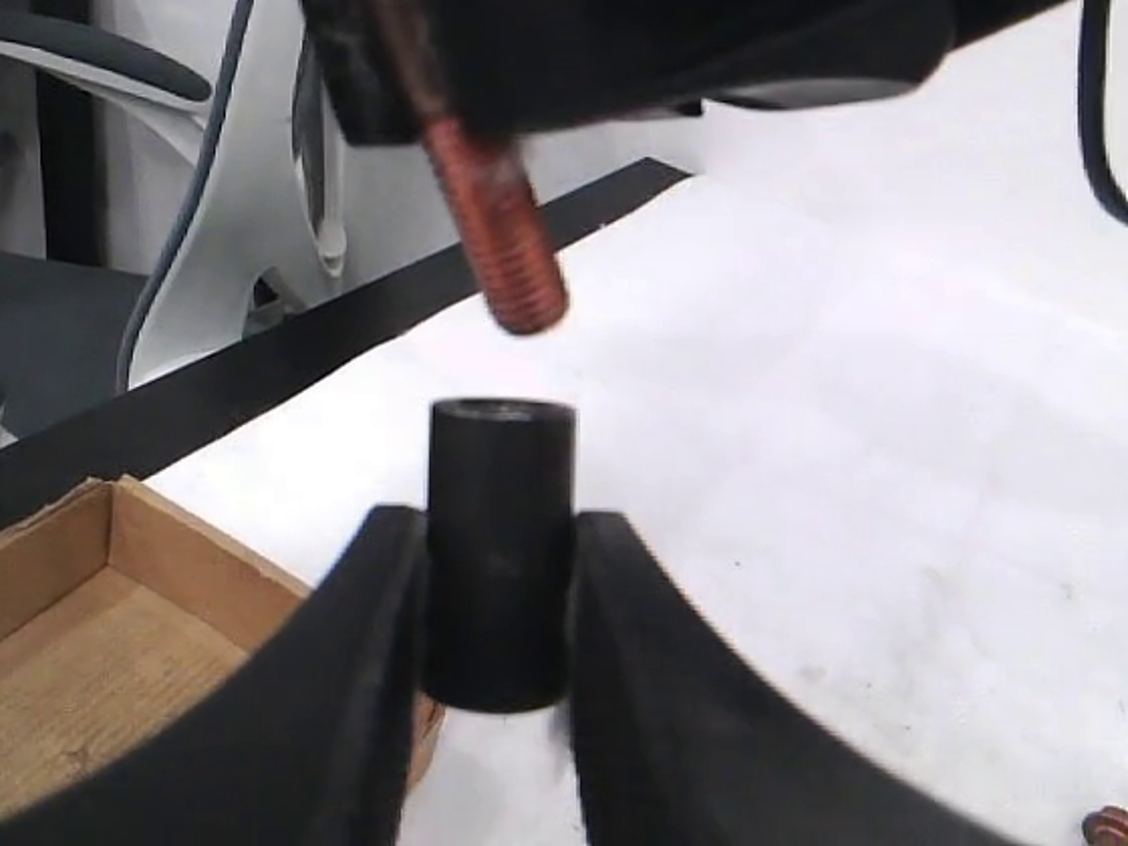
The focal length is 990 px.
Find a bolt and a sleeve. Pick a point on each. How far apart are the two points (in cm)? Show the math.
Bolt: pixel (502, 242), depth ≈ 10.2 cm
Sleeve: pixel (498, 486), depth ≈ 11.1 cm
Offset in the image plane ≈ 2.7 cm
Depth offset = 11.1 − 10.2 = 0.9 cm
Straight-line distance = √(offset in the image plane² + depth offset²) = √(2.7² + 0.9²) = 2.8 cm
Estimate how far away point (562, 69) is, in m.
0.10
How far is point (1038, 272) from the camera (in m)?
0.69
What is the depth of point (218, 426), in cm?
45.9
